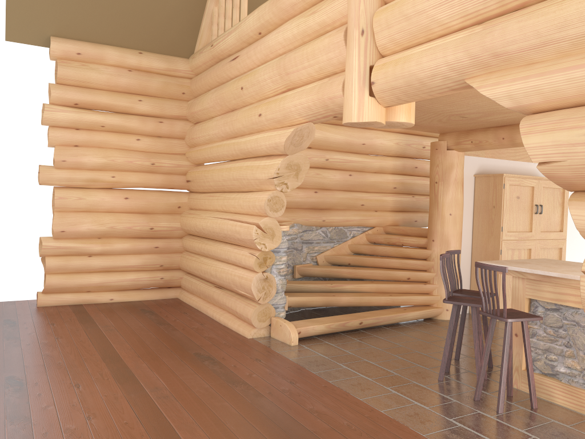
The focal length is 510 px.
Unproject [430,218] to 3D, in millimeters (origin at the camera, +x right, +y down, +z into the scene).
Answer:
(2297, -14, 8435)

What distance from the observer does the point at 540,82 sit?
10.5 ft

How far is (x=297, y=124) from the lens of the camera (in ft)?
19.9

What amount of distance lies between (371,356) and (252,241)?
209 centimetres

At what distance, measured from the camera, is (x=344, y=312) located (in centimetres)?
853

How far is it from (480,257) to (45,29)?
804 cm

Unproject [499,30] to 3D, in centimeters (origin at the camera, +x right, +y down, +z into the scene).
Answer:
(140, -128, 343)

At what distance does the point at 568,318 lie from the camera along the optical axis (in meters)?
4.76

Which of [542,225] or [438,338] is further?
[542,225]

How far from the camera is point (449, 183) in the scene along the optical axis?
27.0 feet

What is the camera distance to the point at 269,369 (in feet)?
18.1

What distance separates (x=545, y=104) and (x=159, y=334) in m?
5.46

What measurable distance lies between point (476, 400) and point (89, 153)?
6.92m

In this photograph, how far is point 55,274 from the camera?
27.5 feet

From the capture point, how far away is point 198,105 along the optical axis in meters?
8.62

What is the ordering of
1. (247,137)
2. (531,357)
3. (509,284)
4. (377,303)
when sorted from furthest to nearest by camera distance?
(509,284) → (377,303) → (247,137) → (531,357)

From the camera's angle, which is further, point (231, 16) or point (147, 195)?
point (147, 195)

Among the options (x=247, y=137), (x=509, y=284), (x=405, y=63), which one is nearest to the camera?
(x=405, y=63)

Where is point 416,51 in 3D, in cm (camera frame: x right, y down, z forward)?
(101, -137, 415)

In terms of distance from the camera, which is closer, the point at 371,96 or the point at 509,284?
the point at 371,96

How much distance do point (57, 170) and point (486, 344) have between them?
6.98m

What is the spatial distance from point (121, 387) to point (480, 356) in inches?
141

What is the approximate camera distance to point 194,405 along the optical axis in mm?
4495
